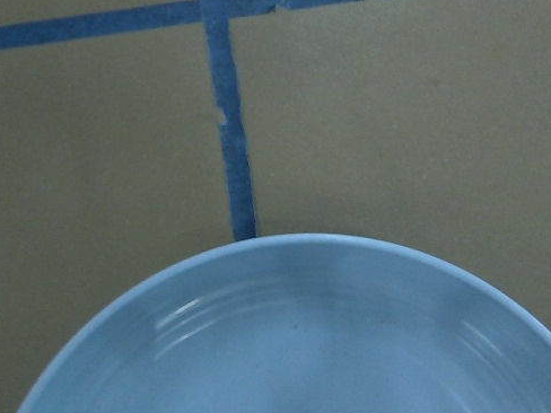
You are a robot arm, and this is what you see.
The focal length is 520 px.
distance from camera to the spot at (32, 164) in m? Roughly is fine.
about 0.19 m

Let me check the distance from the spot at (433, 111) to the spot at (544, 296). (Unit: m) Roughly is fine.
about 0.08 m

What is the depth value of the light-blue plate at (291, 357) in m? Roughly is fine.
about 0.18 m

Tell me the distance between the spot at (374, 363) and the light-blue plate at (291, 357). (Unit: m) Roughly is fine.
about 0.03 m

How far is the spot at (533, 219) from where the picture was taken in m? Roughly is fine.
about 0.19 m

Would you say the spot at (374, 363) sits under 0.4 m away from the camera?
yes

